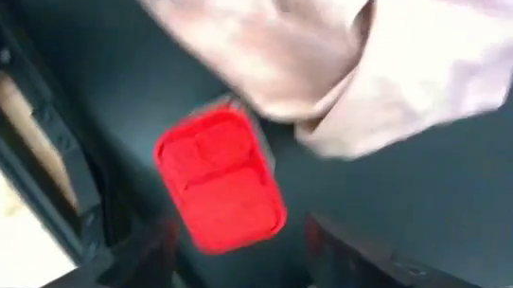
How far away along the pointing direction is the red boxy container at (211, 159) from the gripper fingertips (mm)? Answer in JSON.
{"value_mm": 40}
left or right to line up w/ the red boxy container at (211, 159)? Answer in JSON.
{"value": "left"}
